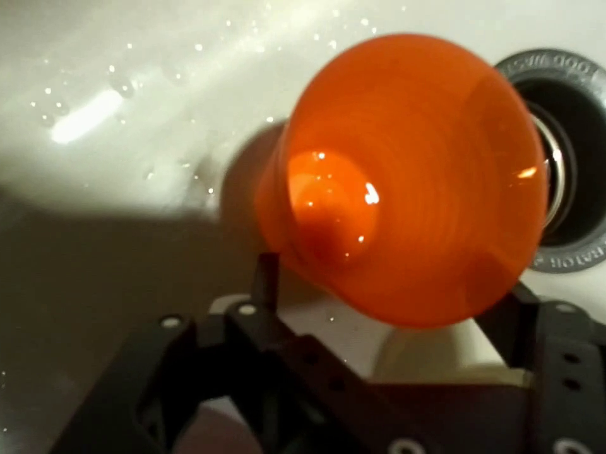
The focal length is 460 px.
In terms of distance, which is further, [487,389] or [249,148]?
[249,148]

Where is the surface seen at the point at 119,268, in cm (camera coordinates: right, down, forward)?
(-7.1, 1.6, 17.6)

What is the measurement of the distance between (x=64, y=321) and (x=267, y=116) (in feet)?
0.372

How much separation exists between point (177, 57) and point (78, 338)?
0.116 meters

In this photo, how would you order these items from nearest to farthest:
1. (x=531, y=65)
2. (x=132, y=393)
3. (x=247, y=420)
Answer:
(x=132, y=393), (x=247, y=420), (x=531, y=65)

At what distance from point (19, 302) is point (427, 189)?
6.15 inches

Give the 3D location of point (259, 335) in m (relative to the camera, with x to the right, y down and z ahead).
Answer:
(-0.010, 0.025, 0.106)

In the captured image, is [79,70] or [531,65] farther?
[531,65]

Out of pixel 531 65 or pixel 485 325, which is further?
pixel 531 65

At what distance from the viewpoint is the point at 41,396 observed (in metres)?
0.166

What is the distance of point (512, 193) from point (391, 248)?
5.6 centimetres

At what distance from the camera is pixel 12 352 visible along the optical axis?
16.4 cm

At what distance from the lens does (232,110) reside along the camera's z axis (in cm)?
19.1

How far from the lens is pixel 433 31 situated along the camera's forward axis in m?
0.219

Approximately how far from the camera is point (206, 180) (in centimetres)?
18.7

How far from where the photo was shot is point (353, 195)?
20.3 centimetres

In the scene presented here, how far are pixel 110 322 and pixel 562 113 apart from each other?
250 mm

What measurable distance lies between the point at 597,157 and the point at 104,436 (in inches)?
10.74

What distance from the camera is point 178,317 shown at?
116mm

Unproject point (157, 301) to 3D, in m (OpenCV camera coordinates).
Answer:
(-0.057, 0.029, 0.179)

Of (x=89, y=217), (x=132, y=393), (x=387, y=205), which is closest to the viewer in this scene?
(x=132, y=393)

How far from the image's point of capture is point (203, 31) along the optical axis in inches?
7.41

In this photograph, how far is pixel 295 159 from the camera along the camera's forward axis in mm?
197
